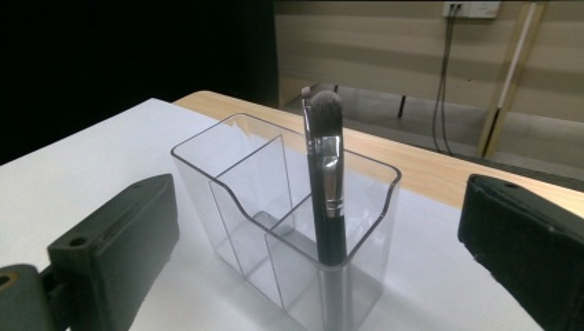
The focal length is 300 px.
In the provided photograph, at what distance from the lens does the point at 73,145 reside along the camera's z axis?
0.42 m

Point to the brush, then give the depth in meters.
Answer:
(325,181), 0.164 meters

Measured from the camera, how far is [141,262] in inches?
2.75

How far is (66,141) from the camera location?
438 millimetres

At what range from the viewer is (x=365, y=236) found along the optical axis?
137 mm

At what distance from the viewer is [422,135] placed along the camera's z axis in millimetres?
1548

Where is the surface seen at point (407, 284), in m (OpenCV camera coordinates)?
(0.079, 0.082, 0.204)

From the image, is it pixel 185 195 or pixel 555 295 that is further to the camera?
pixel 185 195

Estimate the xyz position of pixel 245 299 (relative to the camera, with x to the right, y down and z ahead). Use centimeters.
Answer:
(-3.2, 9.5, 20.9)

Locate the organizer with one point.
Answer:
[227,186]

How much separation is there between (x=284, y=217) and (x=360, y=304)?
6.6 centimetres

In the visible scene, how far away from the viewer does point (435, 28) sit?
1137mm

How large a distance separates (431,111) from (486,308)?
1724 mm

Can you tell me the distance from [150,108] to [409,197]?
1.407ft

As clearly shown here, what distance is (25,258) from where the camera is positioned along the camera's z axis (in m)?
0.26

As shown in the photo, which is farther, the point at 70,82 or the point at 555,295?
the point at 70,82

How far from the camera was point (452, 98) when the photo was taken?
1.25m

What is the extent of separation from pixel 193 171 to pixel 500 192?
14.7 centimetres
